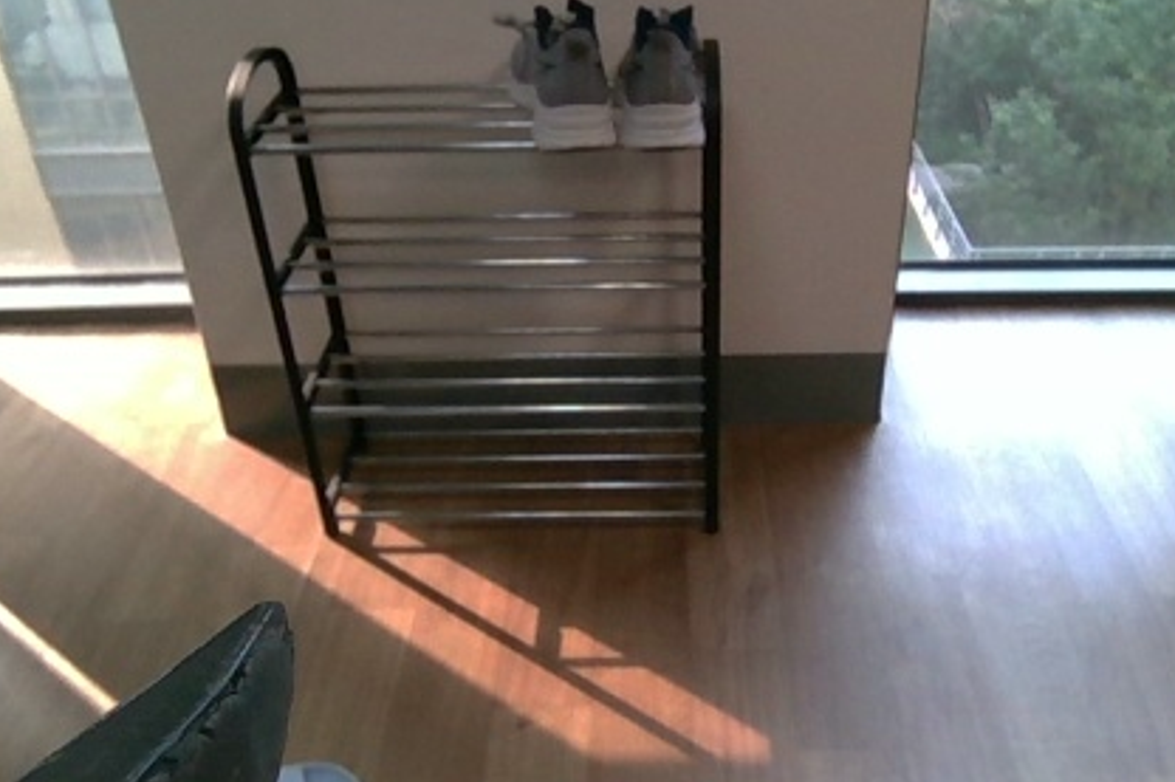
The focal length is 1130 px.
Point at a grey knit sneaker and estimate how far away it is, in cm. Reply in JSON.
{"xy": [659, 74], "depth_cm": 100.7}
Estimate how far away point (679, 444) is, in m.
1.409
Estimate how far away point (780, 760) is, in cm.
103.2
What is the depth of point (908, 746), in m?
1.046
